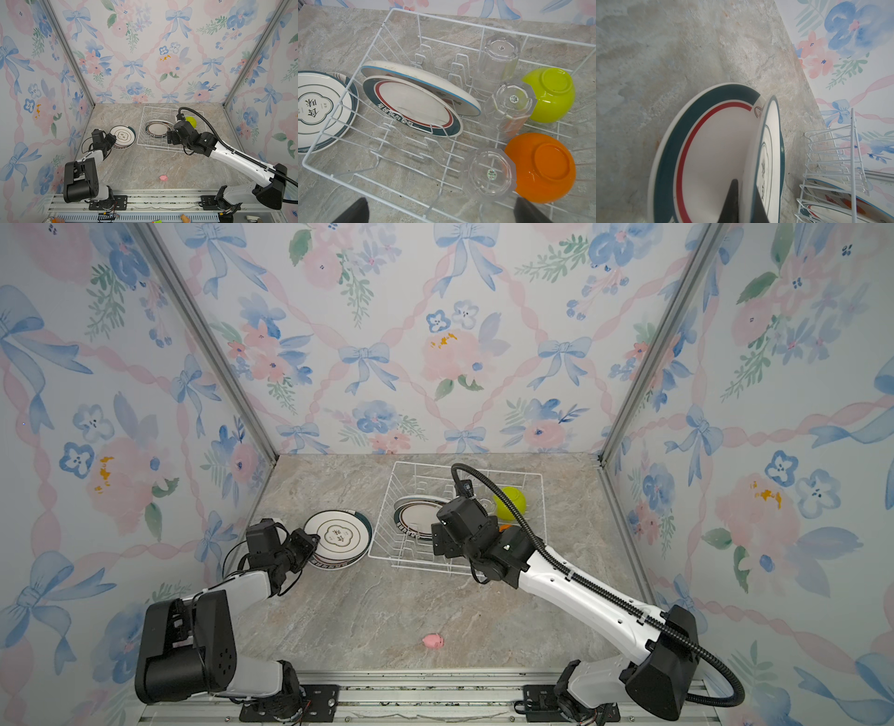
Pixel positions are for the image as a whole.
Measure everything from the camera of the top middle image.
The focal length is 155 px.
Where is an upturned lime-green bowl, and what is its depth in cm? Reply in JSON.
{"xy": [550, 94], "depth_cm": 27.8}
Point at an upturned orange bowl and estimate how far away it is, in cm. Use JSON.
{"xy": [543, 166], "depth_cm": 23.6}
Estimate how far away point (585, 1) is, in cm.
39.7
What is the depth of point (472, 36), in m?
0.446
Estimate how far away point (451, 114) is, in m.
0.243
